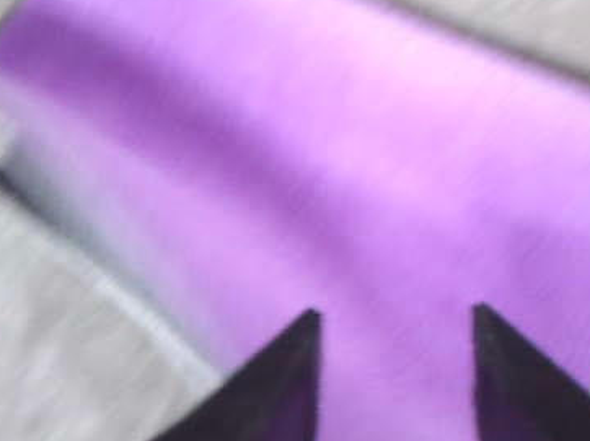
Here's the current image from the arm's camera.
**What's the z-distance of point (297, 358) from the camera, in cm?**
~10.6 centimeters

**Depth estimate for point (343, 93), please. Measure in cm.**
~20.5 centimeters

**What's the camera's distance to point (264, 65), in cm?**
~22.4 centimeters

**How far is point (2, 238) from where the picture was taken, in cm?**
~29.9 centimeters

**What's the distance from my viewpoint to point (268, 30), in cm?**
~22.5 centimeters

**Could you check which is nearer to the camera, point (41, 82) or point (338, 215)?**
Point (338, 215)

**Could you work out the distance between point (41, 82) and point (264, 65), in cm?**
~10.4 centimeters

